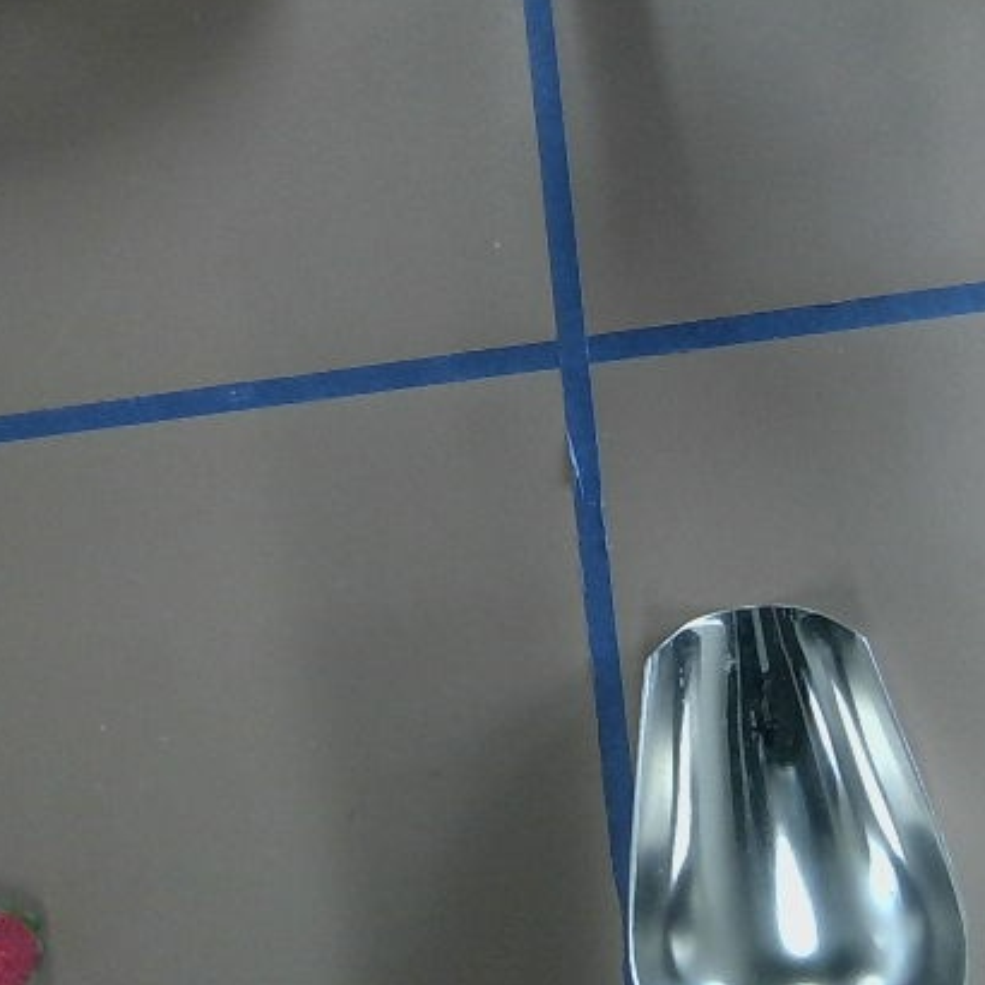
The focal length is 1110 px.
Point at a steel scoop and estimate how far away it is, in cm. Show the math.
Position in the image: (796, 870)
Edges: (633, 834), (940, 834)
Apparent span = 940 − 633 = 307 px
True span ≈ 9.5 cm
Depth = focal length × true span ÷ apparent span = 1110 × 9.5 ÷ 307 = 34.3 cm
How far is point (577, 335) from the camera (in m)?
0.39
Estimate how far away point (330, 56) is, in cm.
40.7
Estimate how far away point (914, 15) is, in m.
0.39
